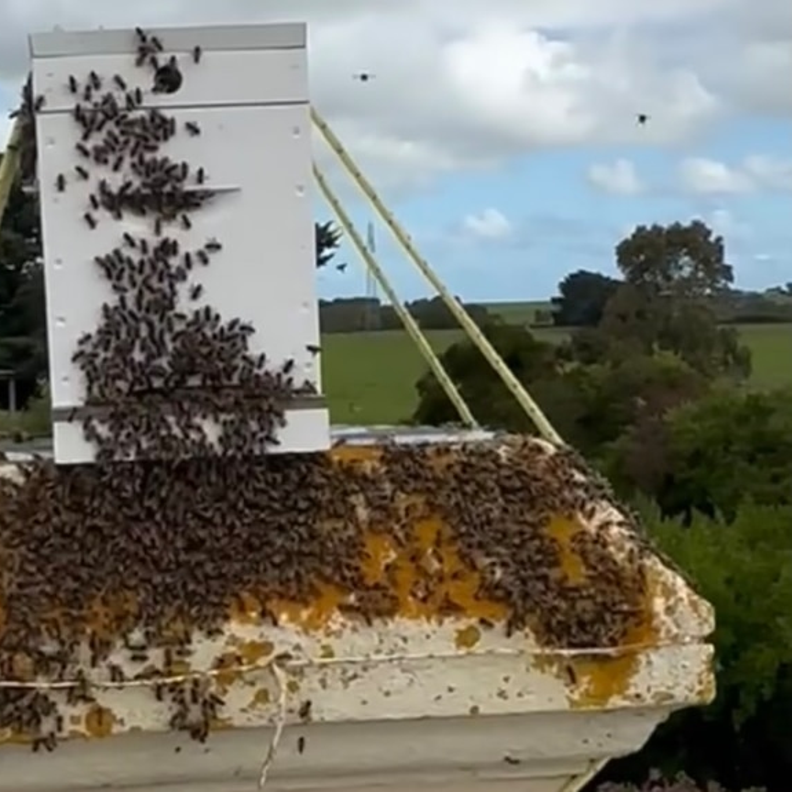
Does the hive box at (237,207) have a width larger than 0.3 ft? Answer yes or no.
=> yes
